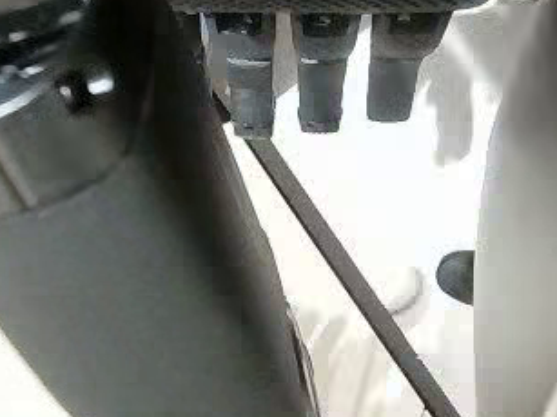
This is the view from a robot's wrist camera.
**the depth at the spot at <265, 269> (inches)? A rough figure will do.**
About 3 inches from the camera.

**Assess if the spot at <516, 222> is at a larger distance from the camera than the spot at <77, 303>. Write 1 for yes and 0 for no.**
1

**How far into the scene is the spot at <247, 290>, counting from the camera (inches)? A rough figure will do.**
I'd say 3 inches.

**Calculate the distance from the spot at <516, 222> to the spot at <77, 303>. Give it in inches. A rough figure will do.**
They're about 3 inches apart.

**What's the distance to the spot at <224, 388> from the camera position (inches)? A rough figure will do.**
Maybe 3 inches.

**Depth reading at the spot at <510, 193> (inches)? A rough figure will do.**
Approximately 4 inches.

